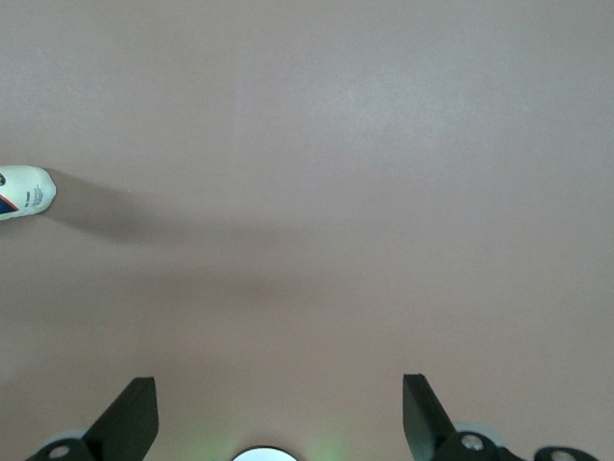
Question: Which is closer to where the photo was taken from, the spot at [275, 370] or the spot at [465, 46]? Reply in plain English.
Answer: In the depth comparison of the spot at [275, 370] and the spot at [465, 46], the closer one is the spot at [465, 46].

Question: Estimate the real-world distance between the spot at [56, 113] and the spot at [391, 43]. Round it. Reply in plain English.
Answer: Measured point to point, the spot at [56, 113] and the spot at [391, 43] are 50 cm apart.

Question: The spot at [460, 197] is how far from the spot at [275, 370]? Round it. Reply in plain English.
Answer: The distance from the spot at [275, 370] to the spot at [460, 197] is 40 cm.

